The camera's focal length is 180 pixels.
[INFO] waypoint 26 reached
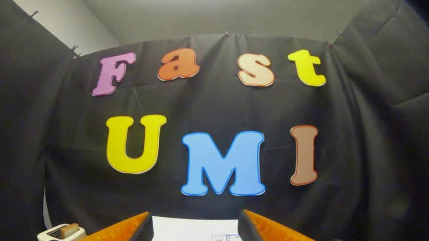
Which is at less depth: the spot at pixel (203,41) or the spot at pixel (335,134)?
spot at pixel (335,134)
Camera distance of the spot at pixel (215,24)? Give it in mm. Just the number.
2052
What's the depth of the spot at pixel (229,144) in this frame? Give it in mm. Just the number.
744
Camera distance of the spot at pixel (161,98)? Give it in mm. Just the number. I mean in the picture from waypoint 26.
858
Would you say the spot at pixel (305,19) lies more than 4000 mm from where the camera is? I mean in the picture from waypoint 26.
Nope
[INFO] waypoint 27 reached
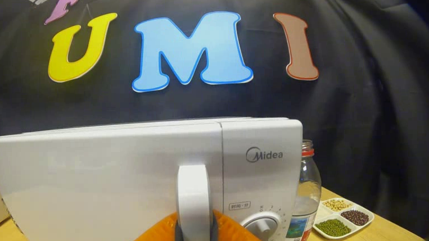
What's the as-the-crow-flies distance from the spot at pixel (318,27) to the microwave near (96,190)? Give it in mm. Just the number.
835
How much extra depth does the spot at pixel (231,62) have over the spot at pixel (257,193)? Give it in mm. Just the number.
364
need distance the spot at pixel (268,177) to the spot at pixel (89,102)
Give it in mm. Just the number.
569
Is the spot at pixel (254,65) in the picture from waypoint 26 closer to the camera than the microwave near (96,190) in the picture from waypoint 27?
Nope
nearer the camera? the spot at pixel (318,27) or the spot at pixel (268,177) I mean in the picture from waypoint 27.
spot at pixel (268,177)
